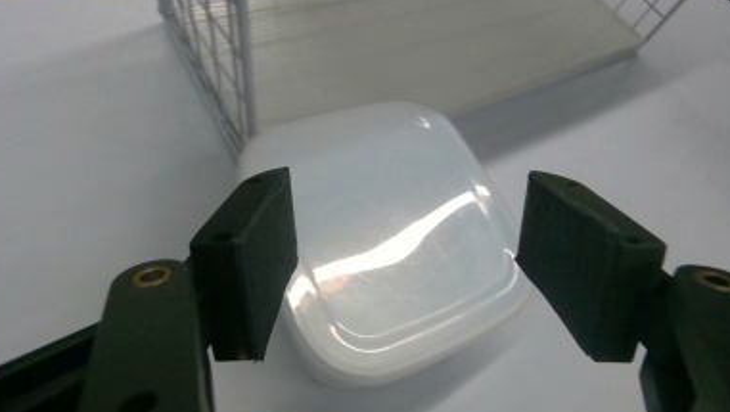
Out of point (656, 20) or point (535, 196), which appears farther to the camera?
point (656, 20)

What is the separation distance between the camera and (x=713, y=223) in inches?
12.11

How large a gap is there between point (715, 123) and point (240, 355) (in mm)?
467

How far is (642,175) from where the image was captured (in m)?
0.318

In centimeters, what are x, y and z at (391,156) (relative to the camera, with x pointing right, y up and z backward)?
(1.3, 2.4, -20.0)

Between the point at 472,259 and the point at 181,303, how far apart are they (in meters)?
0.136

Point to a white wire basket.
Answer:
[215,68]

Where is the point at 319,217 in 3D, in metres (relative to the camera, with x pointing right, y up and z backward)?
(-0.019, -0.005, -0.178)

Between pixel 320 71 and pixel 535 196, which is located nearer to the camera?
pixel 535 196

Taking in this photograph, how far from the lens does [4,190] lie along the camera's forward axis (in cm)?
22.2

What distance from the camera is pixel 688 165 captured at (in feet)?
1.099

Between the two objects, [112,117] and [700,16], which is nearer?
[112,117]

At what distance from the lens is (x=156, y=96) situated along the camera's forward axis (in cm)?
27.0

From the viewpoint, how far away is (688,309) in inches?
2.51

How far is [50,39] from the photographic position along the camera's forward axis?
277mm

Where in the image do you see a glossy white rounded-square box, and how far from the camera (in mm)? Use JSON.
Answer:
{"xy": [397, 240], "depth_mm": 179}

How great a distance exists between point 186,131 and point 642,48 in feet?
1.422

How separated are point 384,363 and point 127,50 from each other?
10.46 inches

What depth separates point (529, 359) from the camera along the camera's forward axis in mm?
227
